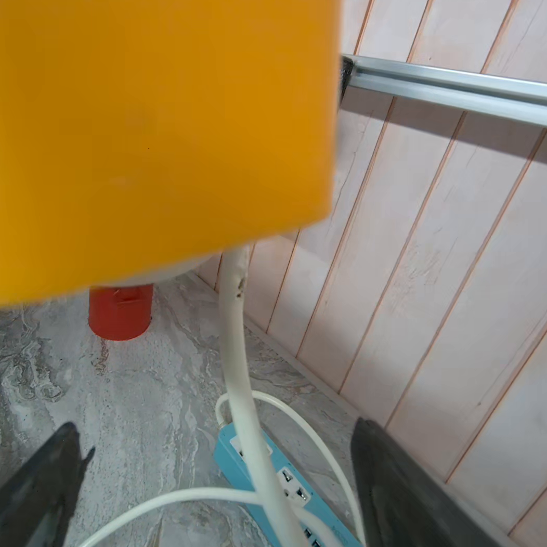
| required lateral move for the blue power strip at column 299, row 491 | right |
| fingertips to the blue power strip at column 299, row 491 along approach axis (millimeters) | 136 |
